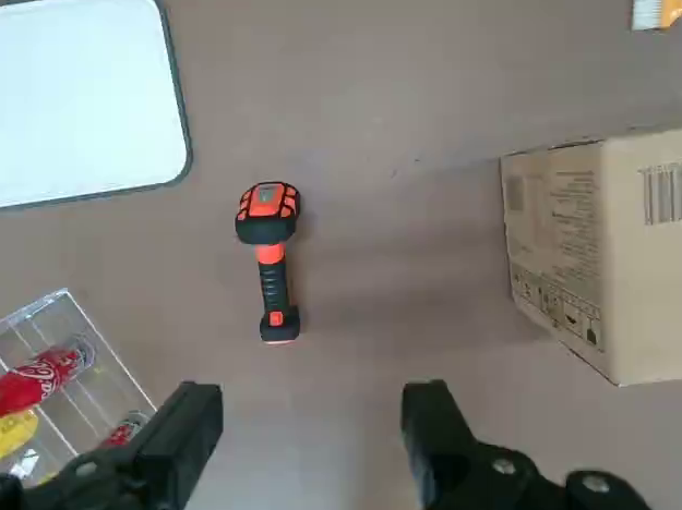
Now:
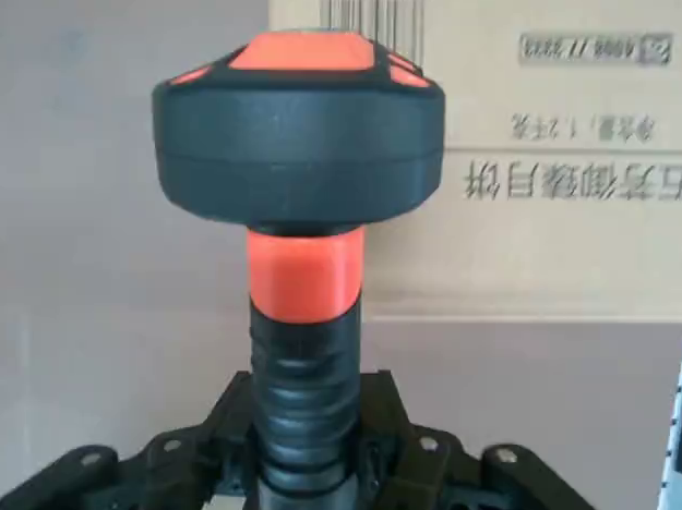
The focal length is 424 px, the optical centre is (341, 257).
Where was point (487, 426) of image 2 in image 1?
[668, 409]
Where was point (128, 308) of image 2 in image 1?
[368, 361]
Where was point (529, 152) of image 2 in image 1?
out of view
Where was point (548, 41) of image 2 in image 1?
out of view
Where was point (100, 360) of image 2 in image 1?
[350, 404]
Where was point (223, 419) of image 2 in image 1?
on the gripper
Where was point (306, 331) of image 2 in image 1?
moved
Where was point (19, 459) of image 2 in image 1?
[292, 487]
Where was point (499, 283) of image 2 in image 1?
out of view
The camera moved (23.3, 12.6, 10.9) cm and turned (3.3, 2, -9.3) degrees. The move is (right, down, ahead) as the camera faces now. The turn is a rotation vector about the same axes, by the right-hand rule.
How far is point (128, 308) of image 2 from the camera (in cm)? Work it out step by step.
Match in image 1: (368, 361)
Lens distortion: small
With the camera's turn undone = (368, 361) rotated by (-3.3, -2, 9.3) degrees = (334, 389)
Parallax in x = 334 - 128 = 206 px
Pixels from centre = 334 - 341 = -7 px
Depth = (focal length * move right - pixels from centre * move ahead) / parallax = (424 * 23.3 - (-7) * 10.9) / 206 = (9879.2 - (-76.3)) / 206 = 9955.5 / 206 = 48.3 cm
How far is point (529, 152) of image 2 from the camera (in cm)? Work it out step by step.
Match in image 1: out of view, so can't triangulate
Depth by eye ~ 21.6 cm
